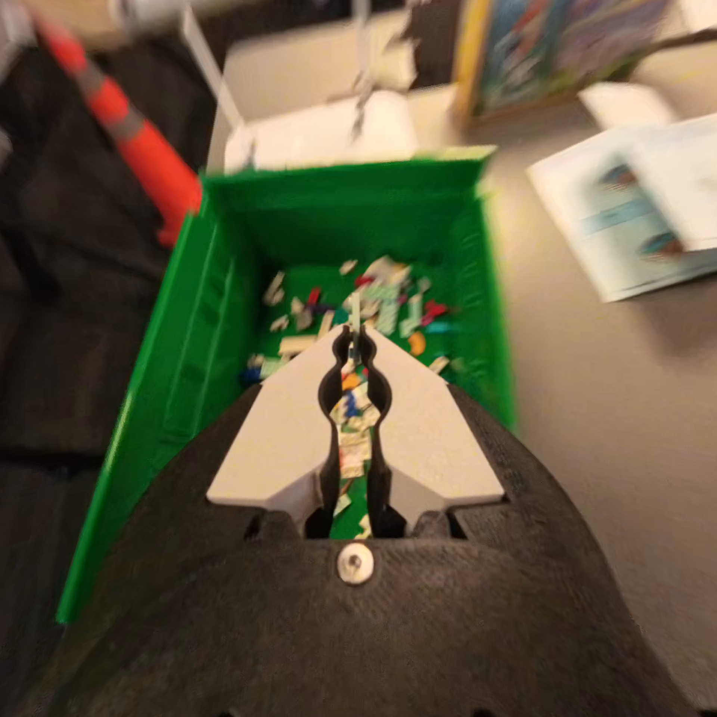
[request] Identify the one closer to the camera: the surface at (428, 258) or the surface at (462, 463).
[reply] surface at (462, 463)
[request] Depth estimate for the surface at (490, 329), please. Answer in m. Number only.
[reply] 0.169
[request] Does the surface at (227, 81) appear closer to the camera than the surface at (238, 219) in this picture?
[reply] no
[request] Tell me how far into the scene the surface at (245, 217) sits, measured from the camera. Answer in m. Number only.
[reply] 0.259
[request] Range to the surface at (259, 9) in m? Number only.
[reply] 1.879
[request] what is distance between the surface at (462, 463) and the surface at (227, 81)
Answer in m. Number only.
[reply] 0.606
